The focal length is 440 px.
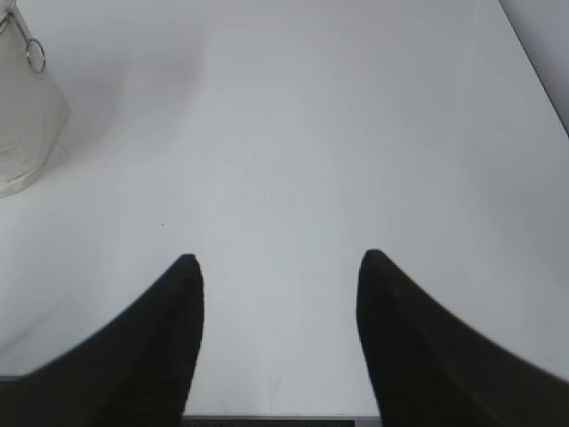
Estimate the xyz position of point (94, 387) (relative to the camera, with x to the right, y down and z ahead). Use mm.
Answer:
(-28, 28, 64)

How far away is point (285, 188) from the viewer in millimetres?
421

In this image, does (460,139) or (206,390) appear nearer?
(206,390)

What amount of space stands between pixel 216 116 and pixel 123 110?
4.03 inches

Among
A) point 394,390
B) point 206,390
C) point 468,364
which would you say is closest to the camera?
point 468,364

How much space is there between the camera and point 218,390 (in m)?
0.329

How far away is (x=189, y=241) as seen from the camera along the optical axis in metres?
0.393

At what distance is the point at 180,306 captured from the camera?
0.318 feet

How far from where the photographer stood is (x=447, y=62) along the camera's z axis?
50.2cm

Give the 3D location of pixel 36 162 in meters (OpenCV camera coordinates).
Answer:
(-0.240, -0.033, 0.421)

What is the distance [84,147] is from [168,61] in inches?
5.60

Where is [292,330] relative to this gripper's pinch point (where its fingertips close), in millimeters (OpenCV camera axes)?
(6, 81, 230)

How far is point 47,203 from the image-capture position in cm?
41.8

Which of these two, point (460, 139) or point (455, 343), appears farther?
point (460, 139)

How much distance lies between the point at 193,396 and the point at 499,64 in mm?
465

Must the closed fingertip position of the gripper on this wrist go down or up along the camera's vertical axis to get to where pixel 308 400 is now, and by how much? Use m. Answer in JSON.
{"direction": "down", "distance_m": 0.125}

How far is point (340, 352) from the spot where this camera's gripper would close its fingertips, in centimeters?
24.4

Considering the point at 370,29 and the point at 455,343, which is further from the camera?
the point at 370,29

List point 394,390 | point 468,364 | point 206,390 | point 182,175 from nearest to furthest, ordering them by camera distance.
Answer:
point 468,364
point 394,390
point 206,390
point 182,175

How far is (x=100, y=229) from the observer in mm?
401

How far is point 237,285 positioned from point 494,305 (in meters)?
0.212

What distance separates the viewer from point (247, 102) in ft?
1.569

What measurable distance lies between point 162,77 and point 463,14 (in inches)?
14.76

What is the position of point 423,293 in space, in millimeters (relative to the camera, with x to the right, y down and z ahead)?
(30, 21, 95)

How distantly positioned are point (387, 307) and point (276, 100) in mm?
407

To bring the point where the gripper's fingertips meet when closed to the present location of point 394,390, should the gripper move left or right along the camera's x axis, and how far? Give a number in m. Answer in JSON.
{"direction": "right", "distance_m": 0.024}

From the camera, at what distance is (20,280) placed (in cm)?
37.8
